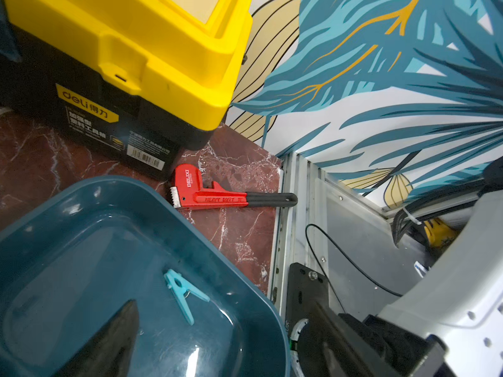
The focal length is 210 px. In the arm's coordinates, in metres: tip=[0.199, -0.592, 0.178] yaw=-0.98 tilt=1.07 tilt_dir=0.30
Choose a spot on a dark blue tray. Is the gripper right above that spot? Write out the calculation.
Dark blue tray: pixel (85, 254)
Where the gripper would land: (152, 313)
Offset right in the picture ≈ -0.072 m
Offset up in the picture ≈ 0.046 m
Picture right, in the arm's axes = (cos(yaw), sin(yaw)) = (cos(-0.98), sin(-0.98)) = (0.557, -0.830)
Picture up, in the arm's axes = (-sin(yaw), cos(yaw)) = (0.830, 0.557)
Move = offset right × picture right + offset up × picture up = -0.072 × (0.557, -0.830) + 0.046 × (0.830, 0.557) = (-0.002, 0.085) m
Target = tip + move = (0.199, -0.592) + (-0.002, 0.085) = (0.197, -0.507) m
Distance to move = √((-0.002)² + 0.085²) = 0.085 m
Lined up (within 0.02 m)? 0.085 ≥ 0.02, so no
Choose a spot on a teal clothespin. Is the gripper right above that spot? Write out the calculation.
Teal clothespin: pixel (181, 294)
Where the gripper would land: (152, 313)
Offset right in the picture ≈ 0.026 m
Offset up in the picture ≈ 0.016 m
Picture right, in the arm's axes = (cos(yaw), sin(yaw)) = (cos(-0.98), sin(-0.98)) = (0.557, -0.830)
Picture up, in the arm's axes = (-sin(yaw), cos(yaw)) = (0.830, 0.557)
Move = offset right × picture right + offset up × picture up = 0.026 × (0.557, -0.830) + 0.016 × (0.830, 0.557) = (0.028, -0.013) m
Target = tip + move = (0.199, -0.592) + (0.028, -0.013) = (0.227, -0.605) m
Distance to move = √(0.028² + (-0.013)²) = 0.031 m
Lined up (within 0.02 m)? 0.031 ≥ 0.02, so no
